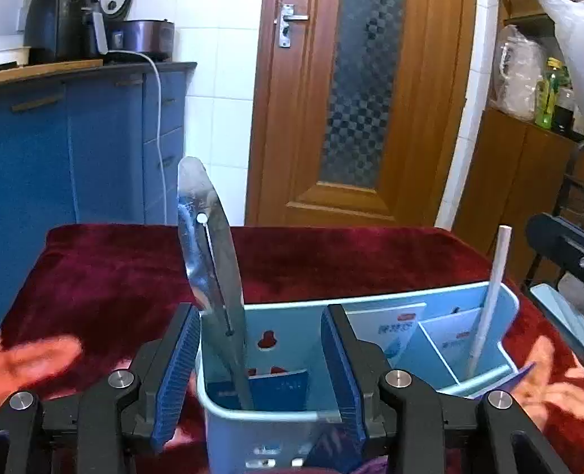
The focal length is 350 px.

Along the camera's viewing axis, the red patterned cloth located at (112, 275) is 318 millimetres out.
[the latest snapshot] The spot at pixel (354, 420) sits 72 millimetres from the camera.
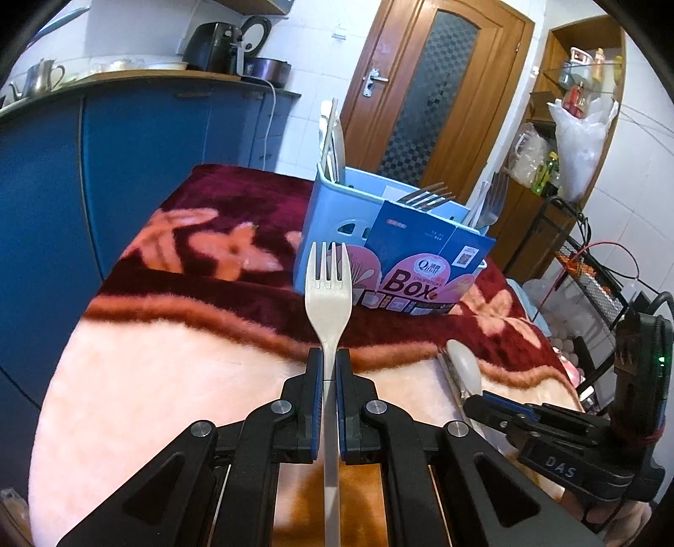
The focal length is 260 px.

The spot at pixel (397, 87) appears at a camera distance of 1037 millimetres.
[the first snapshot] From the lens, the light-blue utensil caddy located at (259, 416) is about 112 millimetres away.
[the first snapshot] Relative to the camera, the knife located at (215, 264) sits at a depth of 142 millimetres.
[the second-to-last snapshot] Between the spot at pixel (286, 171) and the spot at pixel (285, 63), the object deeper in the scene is the spot at pixel (286, 171).
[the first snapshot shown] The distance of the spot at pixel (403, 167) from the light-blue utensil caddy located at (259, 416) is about 1415 millimetres.
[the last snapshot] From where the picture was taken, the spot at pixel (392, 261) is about 206 millimetres away.
